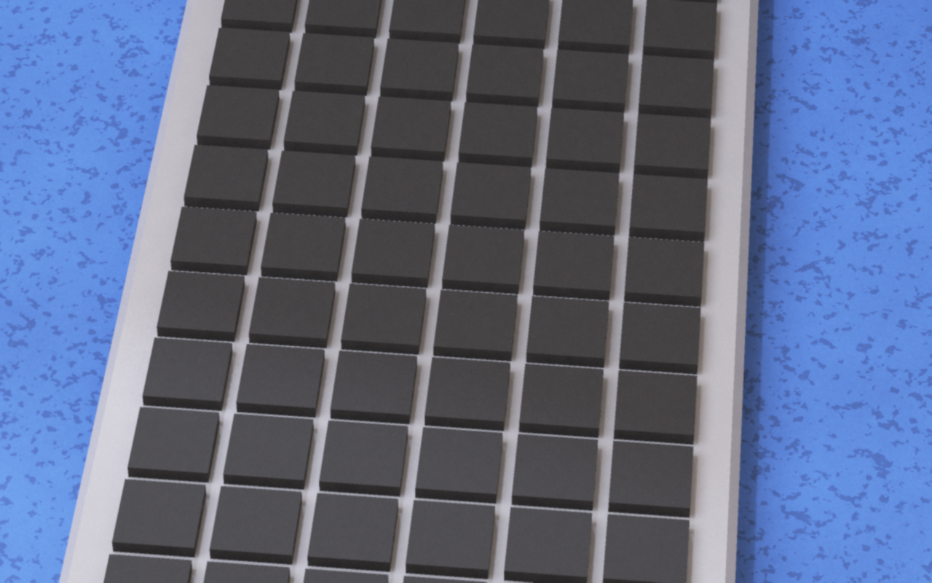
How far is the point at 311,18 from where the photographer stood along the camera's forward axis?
74.3cm

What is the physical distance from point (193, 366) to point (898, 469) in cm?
14.5

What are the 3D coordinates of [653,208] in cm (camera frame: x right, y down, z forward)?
(4.0, -1.8, 70.2)

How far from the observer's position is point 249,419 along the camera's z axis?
2.167 feet

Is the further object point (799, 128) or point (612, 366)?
point (799, 128)

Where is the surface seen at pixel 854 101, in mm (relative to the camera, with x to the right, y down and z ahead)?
(88, -43, 751)

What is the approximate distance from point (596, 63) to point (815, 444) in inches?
4.22

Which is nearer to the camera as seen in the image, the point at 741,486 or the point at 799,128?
the point at 741,486

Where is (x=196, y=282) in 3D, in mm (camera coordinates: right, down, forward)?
(-56, -2, 686)

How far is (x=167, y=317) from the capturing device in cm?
67.9

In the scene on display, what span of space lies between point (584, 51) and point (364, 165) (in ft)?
0.194

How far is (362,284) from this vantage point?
0.686 m

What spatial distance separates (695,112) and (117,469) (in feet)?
0.516

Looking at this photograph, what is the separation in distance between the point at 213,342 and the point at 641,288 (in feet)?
0.293

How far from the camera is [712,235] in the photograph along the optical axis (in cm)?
70.1

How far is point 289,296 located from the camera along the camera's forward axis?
0.684m

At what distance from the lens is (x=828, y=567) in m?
0.657

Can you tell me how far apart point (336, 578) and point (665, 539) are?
0.210 ft

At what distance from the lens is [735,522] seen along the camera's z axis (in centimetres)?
64.9

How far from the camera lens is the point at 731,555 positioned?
64.2 centimetres
